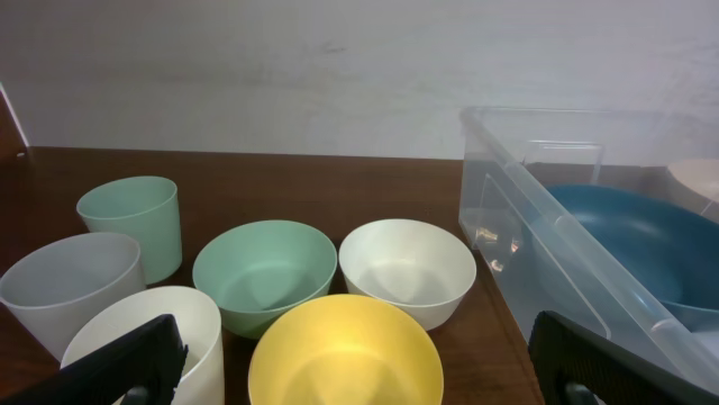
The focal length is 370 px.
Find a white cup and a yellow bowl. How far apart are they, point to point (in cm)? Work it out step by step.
White cup: at (79, 275), depth ≈ 27.5 cm
Yellow bowl: at (345, 353), depth ≈ 28.3 cm
Gap in the image plane ≈ 21.2 cm
Depth gap = 28.3 − 27.5 = 0.8 cm
Total distance = √(gap in the image plane² + depth gap²) = √(21.2² + 0.8²) = 21.2 cm
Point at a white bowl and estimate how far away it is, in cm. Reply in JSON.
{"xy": [408, 264], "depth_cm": 37.9}
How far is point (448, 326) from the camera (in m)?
0.318
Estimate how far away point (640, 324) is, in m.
0.155
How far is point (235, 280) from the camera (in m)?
0.346
